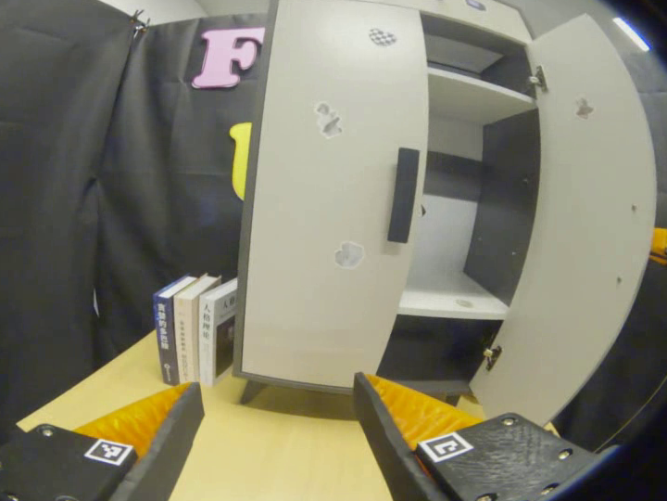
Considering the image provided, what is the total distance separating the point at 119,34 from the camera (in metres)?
0.62

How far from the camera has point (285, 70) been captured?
39.7cm

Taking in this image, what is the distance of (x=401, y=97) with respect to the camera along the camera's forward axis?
1.338ft

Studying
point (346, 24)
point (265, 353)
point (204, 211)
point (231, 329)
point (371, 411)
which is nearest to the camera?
point (371, 411)

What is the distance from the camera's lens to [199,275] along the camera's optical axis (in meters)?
0.95

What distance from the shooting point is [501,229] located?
2.033 feet

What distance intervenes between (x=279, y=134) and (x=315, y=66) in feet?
0.49

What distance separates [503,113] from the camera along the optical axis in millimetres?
540

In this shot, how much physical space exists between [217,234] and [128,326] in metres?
0.58

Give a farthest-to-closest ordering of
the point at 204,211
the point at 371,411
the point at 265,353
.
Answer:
the point at 204,211, the point at 265,353, the point at 371,411

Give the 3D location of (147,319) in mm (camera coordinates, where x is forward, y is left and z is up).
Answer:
(939, 691, -313)

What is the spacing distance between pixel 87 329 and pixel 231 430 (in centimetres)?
72.2

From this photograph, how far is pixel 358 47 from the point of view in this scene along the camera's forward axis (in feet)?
1.26

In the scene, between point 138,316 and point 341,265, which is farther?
point 138,316

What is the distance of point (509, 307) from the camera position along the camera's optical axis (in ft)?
1.66

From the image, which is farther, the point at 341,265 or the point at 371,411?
the point at 341,265

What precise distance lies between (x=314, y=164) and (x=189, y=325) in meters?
0.44

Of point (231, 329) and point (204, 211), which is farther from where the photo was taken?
point (204, 211)

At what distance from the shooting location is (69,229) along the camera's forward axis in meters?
0.67

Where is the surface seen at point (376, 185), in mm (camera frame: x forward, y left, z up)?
(443, -69, 112)

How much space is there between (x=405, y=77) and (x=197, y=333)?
69.1 centimetres

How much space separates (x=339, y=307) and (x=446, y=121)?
605 millimetres

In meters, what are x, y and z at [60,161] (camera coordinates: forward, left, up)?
(0.585, 0.828, 0.313)
